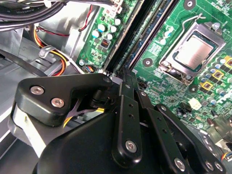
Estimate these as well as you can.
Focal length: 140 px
Question: Pick the nearer of point <197, 122> and point <94, 23>.
Answer: Point <94, 23> is the nearer one.

Question: Now find how far point <129, 164> is from the CPU socket located at <194, 51>.
Answer: It's about 15.3 cm.

Question: So how far away from us is the CPU socket located at <194, 51> in this picture?
Answer: I'd say 16.5 cm.

Question: Which is at a greater distance from the camera, point <129, 164> or point <203, 46>?
Answer: Point <203, 46>, by depth.

Question: Range to point <166, 130>?
Answer: The camera is 8.8 cm from point <166, 130>.

Question: I'm checking: point <194, 40> further than 6 cm from the camera? True or false?
Answer: True.

